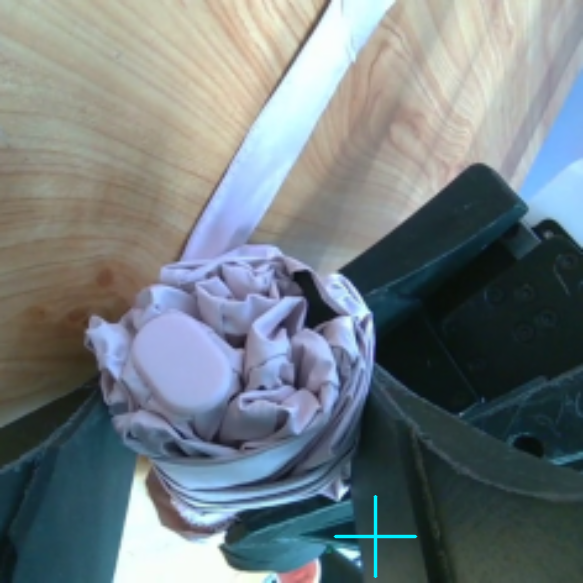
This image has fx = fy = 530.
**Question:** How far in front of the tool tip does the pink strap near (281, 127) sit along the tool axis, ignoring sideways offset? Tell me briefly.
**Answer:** Still 5.8 centimetres.

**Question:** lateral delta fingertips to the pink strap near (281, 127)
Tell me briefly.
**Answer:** For the pink strap near (281, 127): 1.3 centimetres to the right.

